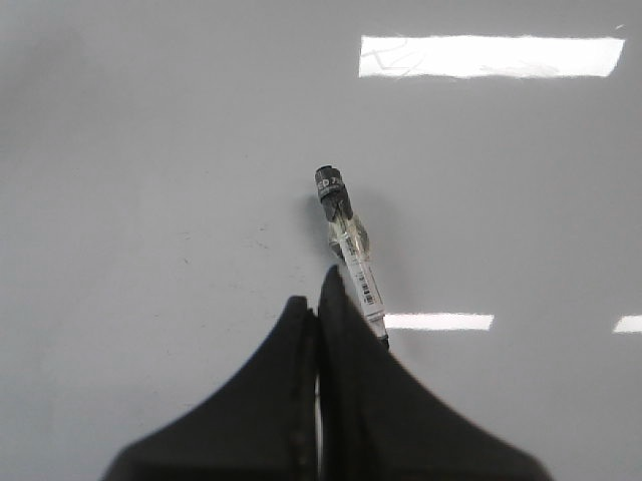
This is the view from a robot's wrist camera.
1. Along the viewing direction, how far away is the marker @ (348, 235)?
35.0 cm.
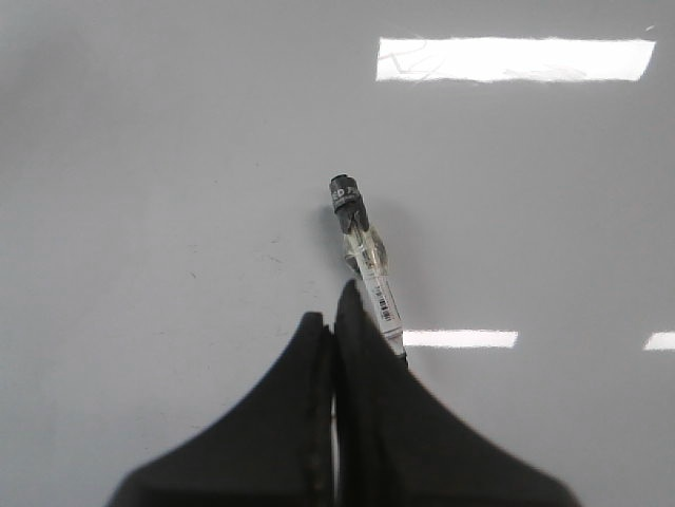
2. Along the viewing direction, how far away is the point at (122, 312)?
35.4 cm.
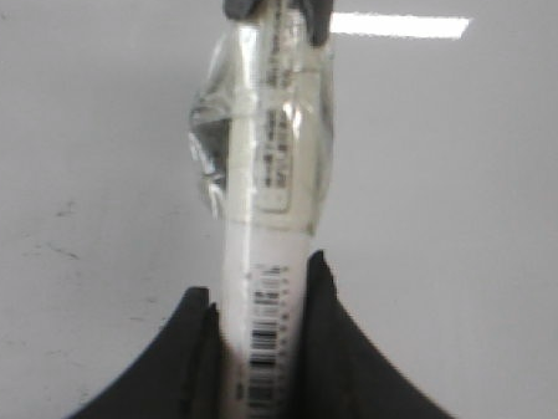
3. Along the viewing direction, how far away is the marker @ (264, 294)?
10.7 cm.
